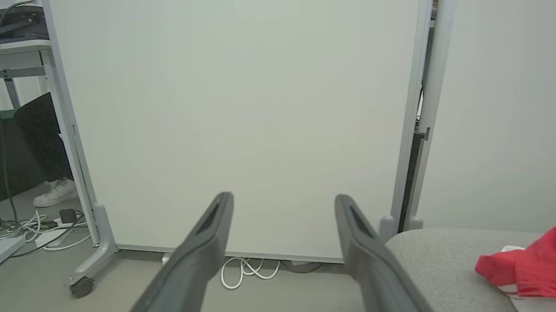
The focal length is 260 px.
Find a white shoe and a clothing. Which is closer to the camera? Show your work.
White shoe: pixel (64, 190), depth ≈ 152.3 cm
Clothing: pixel (36, 115), depth ≈ 133.0 cm
Compare the depths: 133.0 < 152.3
Answer: clothing
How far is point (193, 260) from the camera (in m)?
0.07
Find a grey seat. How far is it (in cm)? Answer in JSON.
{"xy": [437, 253], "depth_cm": 40.9}
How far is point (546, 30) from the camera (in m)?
0.54
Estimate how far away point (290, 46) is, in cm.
63.6
